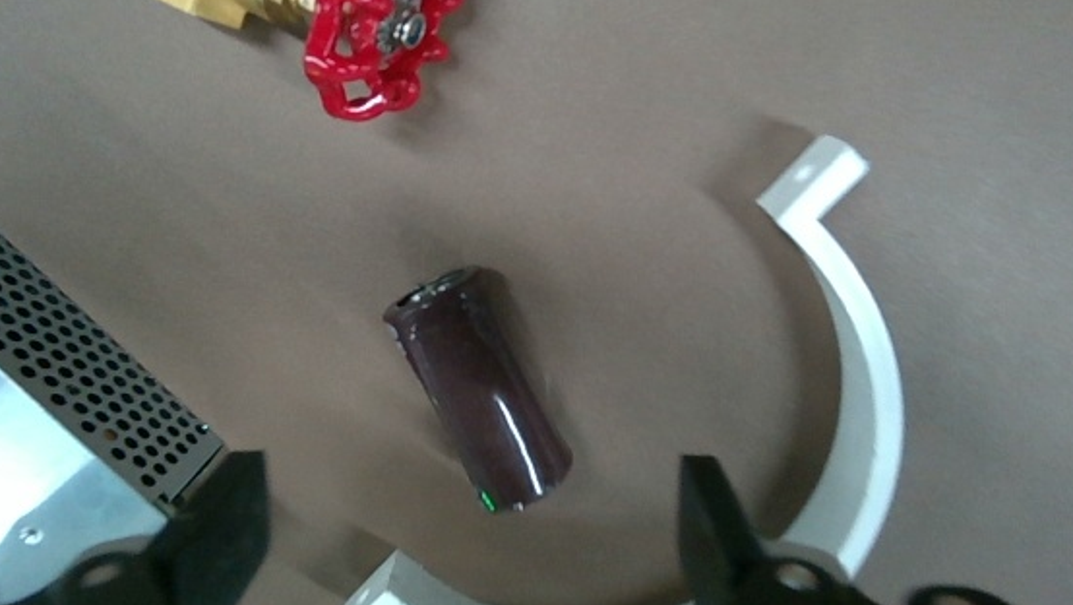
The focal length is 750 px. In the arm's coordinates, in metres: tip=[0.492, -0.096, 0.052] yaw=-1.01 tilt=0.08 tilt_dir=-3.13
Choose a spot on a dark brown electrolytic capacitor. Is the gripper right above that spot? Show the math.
Dark brown electrolytic capacitor: pixel (516, 458)
Spot straight below the gripper: (486, 426)
Gap right in the picture ≈ 0.007 m
Gap up in the picture ≈ -0.009 m
Picture right, in the arm's axes = (cos(yaw), sin(yaw)) = (cos(-1.01), sin(-1.01)) = (0.532, -0.847)
Picture up, in the arm's axes = (-sin(yaw), cos(yaw)) = (0.847, 0.532)
Move = gap right * picture right + gap up * picture up = 0.007 * (0.532, -0.847) + (-0.009) * (0.847, 0.532) = (-0.004, -0.011) m
Goal = tip + move = (0.492, -0.096) + (-0.004, -0.011) = (0.488, -0.107) m
Distance to move = sqrt((-0.004)^2 + (-0.011)^2) = 0.012 m
Lined up (within 0.02 m)? 0.012 < 0.02, so yes
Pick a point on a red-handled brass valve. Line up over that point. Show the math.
Red-handled brass valve: pixel (378, 2)
Spot straight below the gripper: (486, 426)
Gap right in the picture ≈ -0.019 m
Gap up in the picture ≈ 0.107 m
Picture right, in the arm's axes = (cos(yaw), sin(yaw)) = (cos(-1.01), sin(-1.01)) = (0.532, -0.847)
Picture up, in the arm's axes = (-sin(yaw), cos(yaw)) = (0.847, 0.532)
Move = gap right * picture right + gap up * picture up = -0.019 * (0.532, -0.847) + 0.107 * (0.847, 0.532) = (0.081, 0.073) m
Goal = tip + move = (0.492, -0.096) + (0.081, 0.073) = (0.573, -0.023) m
Distance to move = sqrt(0.081^2 + 0.073^2) = 0.109 m
Lined up before moving (within 0.02 m)? 0.109 >= 0.02, so no
